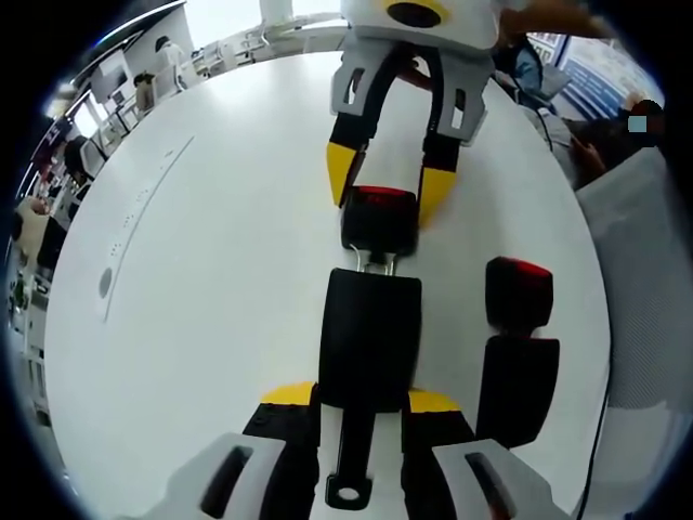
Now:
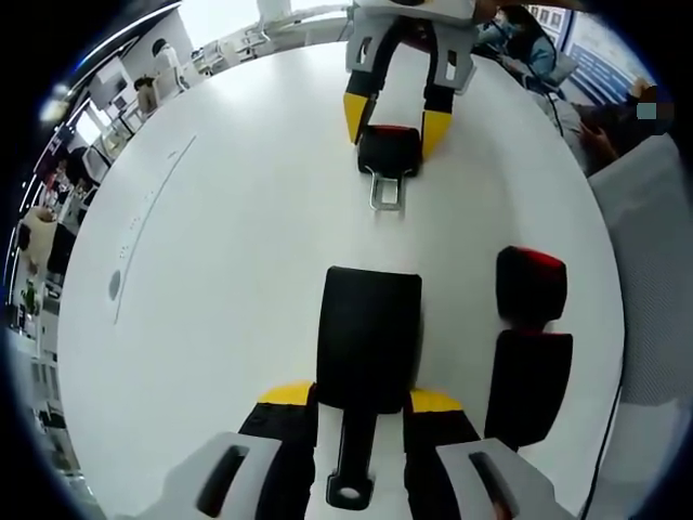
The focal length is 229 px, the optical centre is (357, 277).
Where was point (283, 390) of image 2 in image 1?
[285, 390]
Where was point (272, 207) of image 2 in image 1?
[268, 214]
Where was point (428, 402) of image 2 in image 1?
[426, 402]
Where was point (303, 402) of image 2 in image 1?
[306, 402]
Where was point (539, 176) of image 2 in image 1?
[528, 188]
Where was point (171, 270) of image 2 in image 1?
[164, 273]
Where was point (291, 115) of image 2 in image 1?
[288, 122]
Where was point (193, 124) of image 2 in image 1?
[189, 125]
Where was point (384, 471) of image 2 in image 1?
[382, 471]
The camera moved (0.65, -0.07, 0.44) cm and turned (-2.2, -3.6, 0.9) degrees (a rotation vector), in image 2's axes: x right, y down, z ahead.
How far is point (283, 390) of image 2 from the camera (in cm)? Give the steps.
Same point in image 1: (285, 390)
Lens distortion: too large to triangulate
Estimated depth ≈ 8.9 cm
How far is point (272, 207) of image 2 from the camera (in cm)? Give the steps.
Same point in image 1: (268, 214)
Lens distortion: too large to triangulate
Estimated depth ≈ 16.9 cm
